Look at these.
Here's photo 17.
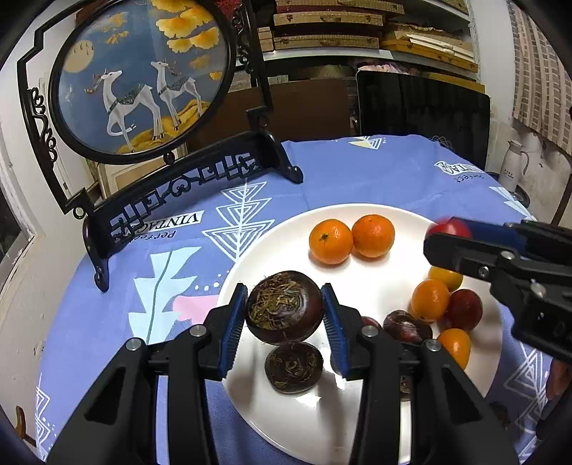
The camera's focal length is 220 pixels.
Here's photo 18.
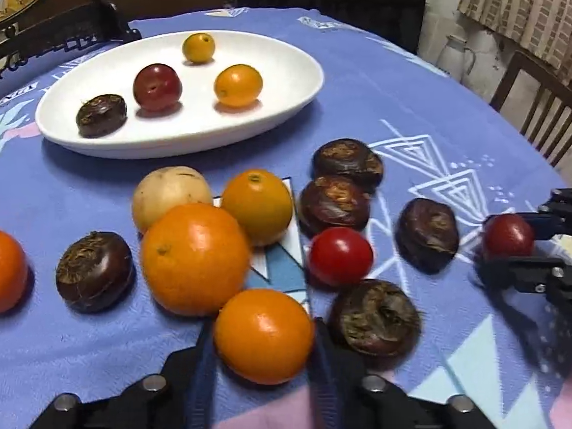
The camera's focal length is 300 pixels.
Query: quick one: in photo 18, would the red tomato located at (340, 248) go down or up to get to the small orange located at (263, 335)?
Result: Down.
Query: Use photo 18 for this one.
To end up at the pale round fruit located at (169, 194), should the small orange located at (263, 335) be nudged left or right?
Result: Left.
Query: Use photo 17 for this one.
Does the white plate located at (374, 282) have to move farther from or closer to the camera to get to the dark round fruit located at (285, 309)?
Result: Closer.
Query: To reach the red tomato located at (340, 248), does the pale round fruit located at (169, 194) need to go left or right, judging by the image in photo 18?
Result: Right.
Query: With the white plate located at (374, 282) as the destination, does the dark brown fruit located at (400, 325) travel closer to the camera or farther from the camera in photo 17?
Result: Farther.
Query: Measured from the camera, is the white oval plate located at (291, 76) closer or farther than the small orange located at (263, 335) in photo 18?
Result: Farther.
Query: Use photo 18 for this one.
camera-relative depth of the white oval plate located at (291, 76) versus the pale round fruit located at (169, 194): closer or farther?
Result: Farther.
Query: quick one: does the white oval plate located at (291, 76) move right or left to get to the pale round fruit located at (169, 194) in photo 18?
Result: Left.
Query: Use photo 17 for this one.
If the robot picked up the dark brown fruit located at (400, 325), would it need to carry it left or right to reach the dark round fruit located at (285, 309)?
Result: Left.
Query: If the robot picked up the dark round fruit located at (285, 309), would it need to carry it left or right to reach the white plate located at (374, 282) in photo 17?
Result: Right.
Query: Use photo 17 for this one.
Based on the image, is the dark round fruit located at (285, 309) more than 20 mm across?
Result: Yes.
